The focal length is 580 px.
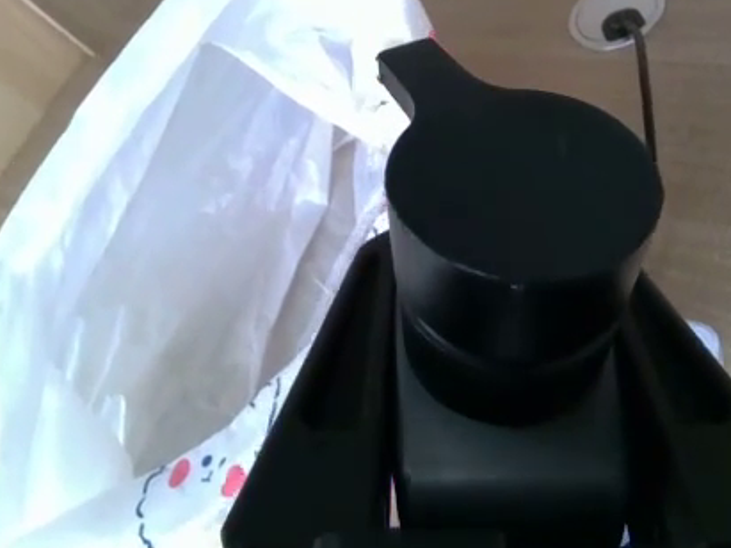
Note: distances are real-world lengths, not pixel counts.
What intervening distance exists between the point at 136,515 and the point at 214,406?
102 mm

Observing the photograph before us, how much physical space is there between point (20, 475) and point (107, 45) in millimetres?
519

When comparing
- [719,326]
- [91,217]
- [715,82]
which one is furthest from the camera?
[91,217]

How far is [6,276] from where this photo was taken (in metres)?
0.338

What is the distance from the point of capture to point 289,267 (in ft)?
1.210

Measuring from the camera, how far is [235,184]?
0.379m

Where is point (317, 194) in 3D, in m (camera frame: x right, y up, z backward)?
(-0.030, 0.052, -0.388)

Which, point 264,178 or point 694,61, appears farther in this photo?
point 264,178

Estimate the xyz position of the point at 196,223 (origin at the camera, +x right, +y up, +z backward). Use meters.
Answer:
(-0.103, 0.031, -0.377)

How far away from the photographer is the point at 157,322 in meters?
0.385

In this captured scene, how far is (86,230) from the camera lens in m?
0.351

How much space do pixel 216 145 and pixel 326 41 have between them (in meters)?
0.095

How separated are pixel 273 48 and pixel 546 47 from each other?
168 millimetres

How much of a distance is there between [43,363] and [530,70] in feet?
1.106

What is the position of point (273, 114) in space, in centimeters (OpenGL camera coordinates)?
(-5.5, 9.8, -36.7)

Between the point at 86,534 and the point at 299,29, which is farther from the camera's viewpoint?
the point at 299,29

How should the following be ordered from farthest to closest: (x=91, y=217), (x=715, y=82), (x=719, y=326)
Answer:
(x=91, y=217) > (x=715, y=82) > (x=719, y=326)

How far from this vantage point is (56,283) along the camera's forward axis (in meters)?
0.354

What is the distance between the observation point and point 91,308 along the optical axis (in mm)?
373

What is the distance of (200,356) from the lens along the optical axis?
0.374 metres

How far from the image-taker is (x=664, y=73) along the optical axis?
30.0 cm

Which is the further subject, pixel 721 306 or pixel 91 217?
pixel 91 217

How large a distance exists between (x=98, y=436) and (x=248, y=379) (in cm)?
9.8
